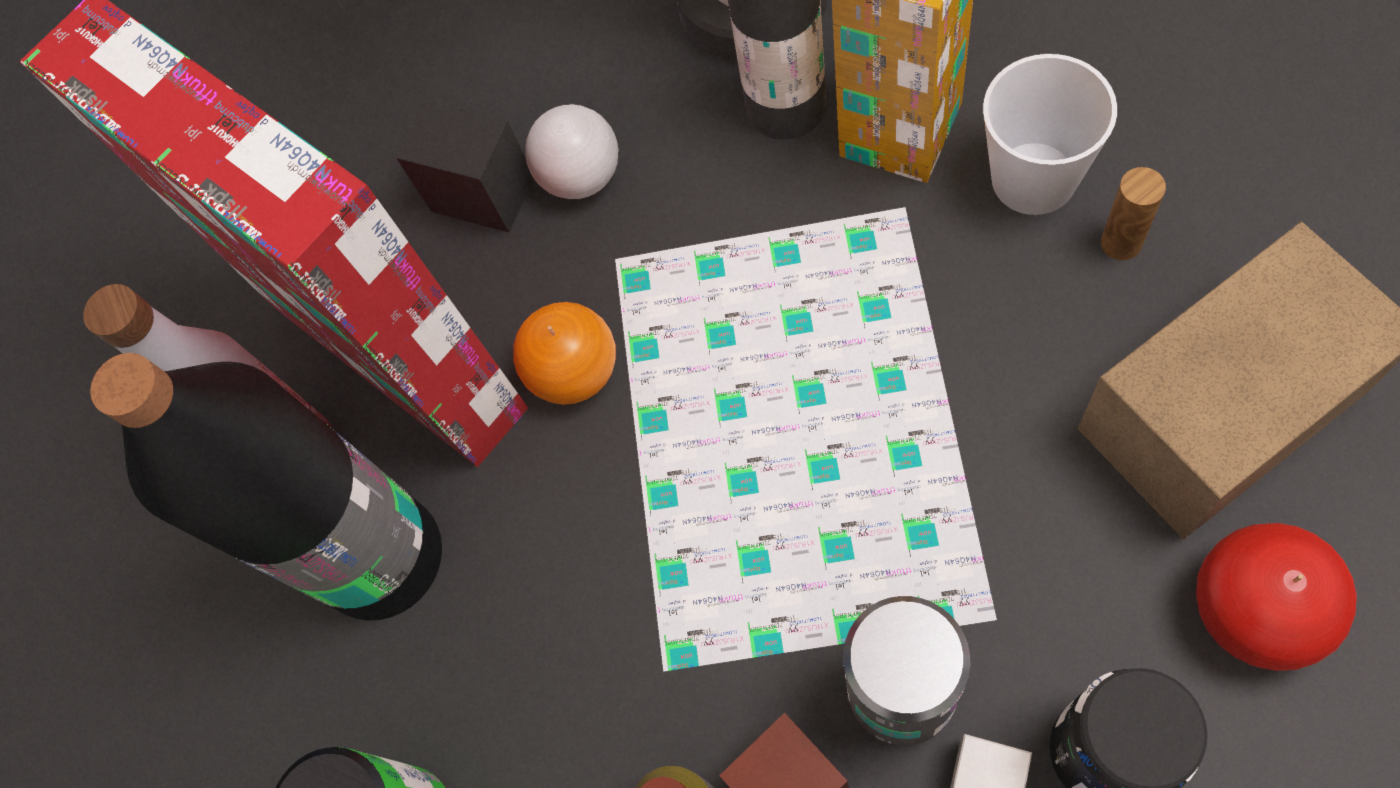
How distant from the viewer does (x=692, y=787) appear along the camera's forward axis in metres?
0.687

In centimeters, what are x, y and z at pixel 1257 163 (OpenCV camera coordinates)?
(38.5, -15.9, 86.4)

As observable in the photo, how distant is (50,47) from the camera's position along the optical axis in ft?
2.128

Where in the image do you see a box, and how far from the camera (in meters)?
(1243, 378), 0.717 meters

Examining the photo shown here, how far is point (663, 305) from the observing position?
2.898 feet

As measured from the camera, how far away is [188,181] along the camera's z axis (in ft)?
1.987

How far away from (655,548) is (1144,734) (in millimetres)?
324

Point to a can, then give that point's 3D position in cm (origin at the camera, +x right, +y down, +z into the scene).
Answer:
(905, 669), at (10.7, 14.3, 65.1)

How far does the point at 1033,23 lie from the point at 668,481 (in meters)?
0.439

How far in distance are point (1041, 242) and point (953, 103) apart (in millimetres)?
116

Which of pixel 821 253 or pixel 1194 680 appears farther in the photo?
pixel 821 253

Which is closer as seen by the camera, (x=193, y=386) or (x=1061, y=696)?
(x=193, y=386)

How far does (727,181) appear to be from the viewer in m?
0.914

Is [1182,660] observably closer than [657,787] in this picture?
No

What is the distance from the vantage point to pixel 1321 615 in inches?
26.83

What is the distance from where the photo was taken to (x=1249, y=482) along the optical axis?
74.6 cm

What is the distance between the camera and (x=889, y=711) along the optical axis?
2.117 ft

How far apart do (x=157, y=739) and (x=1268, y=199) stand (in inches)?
32.45

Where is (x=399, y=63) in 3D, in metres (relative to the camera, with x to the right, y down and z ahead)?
(-0.238, -0.262, 0.992)
